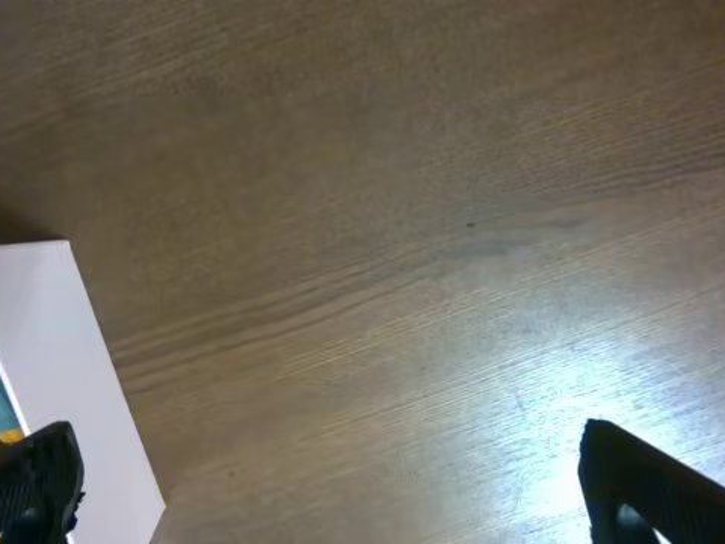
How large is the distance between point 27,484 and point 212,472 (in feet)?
0.86

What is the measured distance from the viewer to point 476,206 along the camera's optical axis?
1.048 ft

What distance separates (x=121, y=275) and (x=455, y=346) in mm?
218

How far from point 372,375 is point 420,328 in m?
0.04

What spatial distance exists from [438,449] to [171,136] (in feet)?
0.87

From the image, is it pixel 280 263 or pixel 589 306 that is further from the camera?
pixel 589 306

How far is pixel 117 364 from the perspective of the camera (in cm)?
29.7

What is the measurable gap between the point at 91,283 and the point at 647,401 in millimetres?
375

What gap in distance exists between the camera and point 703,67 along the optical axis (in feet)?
1.09

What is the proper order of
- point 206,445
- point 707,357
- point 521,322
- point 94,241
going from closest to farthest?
point 94,241, point 206,445, point 521,322, point 707,357

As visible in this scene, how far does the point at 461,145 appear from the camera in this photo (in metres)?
0.31

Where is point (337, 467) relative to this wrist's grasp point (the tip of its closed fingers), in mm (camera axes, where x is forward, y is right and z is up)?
(230, -8, -95)

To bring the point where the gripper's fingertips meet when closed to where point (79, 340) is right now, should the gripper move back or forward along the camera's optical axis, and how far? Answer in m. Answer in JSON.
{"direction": "forward", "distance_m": 0.168}

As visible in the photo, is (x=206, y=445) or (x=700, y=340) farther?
(x=700, y=340)

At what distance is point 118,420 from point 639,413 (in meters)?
0.34

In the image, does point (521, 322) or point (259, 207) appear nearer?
point (259, 207)

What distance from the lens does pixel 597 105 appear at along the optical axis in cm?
32.4

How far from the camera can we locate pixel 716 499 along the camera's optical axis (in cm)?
6.9

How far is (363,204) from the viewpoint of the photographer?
309 millimetres

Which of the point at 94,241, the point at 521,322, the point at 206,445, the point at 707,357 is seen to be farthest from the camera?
the point at 707,357

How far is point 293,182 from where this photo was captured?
0.990ft

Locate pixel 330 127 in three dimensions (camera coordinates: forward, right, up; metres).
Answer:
(0.302, -0.021, 0.089)

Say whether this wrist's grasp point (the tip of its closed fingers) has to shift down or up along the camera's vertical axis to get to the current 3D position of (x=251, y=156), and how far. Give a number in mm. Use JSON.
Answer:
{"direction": "up", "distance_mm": 106}

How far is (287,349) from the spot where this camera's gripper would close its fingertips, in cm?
22.1

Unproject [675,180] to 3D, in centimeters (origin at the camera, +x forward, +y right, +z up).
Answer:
(33.7, 20.3, 6.0)

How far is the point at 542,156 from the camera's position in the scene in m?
0.32

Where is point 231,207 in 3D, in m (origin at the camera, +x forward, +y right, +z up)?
(0.298, -0.081, 0.040)
